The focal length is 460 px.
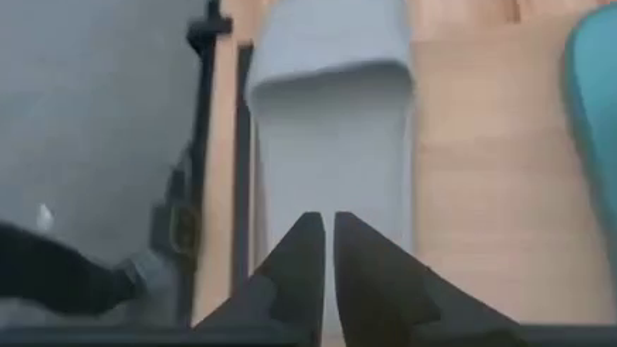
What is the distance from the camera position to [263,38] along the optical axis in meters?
0.277

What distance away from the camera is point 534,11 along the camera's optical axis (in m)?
0.455

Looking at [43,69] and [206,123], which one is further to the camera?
[43,69]

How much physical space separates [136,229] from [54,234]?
13.06 inches

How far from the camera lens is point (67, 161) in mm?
1680

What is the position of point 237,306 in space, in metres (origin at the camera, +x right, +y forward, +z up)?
(-0.010, 0.064, -0.018)

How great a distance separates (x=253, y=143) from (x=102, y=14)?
1.945 m

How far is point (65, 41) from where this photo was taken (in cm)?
191.7

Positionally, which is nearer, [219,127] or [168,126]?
[219,127]

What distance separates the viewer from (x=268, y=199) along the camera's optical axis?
0.915 feet

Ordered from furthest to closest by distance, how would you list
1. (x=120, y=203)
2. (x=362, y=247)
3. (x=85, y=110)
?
1. (x=85, y=110)
2. (x=120, y=203)
3. (x=362, y=247)

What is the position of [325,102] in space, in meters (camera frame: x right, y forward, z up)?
(0.010, 0.275, 0.043)

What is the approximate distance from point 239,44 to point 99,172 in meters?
1.284

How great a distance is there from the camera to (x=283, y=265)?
0.250 feet

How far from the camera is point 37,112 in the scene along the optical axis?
1816mm

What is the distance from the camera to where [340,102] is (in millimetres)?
273

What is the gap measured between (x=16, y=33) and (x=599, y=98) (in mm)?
2424

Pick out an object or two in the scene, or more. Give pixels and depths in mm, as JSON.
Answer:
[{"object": "shelf", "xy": [489, 153], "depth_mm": 274}]
